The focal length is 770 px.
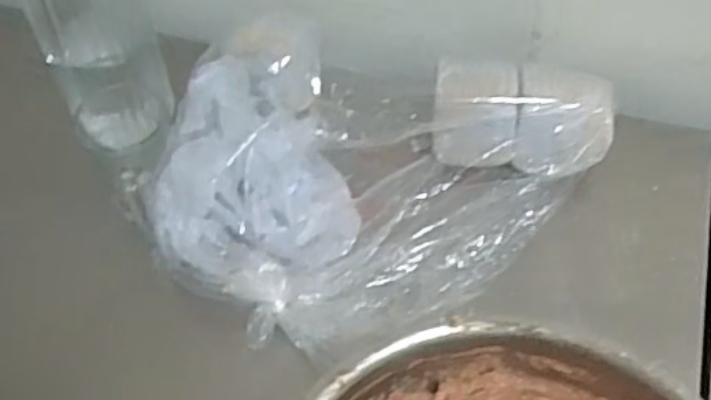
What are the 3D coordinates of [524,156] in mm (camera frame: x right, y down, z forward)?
(144, -36, 661)

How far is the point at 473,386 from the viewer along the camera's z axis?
1.695ft

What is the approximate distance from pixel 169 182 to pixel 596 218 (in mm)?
383

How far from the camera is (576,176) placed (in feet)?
2.169

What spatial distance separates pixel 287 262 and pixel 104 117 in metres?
0.232

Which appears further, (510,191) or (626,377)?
(510,191)

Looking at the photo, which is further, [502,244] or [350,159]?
[350,159]

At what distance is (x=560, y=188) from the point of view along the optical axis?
0.657 metres

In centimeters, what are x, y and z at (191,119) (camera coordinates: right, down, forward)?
(-13.6, -6.5, 64.9)

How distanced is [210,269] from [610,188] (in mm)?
368

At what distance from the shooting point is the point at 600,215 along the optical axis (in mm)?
707

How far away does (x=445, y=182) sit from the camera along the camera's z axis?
65.3cm

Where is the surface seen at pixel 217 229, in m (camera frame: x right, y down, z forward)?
(-0.115, 0.026, 0.646)

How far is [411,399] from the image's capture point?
1.696 feet

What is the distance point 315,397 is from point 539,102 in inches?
13.30

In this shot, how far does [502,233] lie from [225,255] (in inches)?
9.15

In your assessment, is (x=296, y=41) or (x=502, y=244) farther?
(x=296, y=41)

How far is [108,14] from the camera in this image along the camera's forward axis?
66.0 cm

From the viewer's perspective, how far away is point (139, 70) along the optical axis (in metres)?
0.721

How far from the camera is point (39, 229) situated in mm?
1122

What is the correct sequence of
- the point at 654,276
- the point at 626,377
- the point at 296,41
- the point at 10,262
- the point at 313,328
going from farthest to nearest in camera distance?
the point at 10,262
the point at 296,41
the point at 654,276
the point at 313,328
the point at 626,377

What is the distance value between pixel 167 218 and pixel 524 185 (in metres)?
0.297

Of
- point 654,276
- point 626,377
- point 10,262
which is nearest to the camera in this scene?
point 626,377
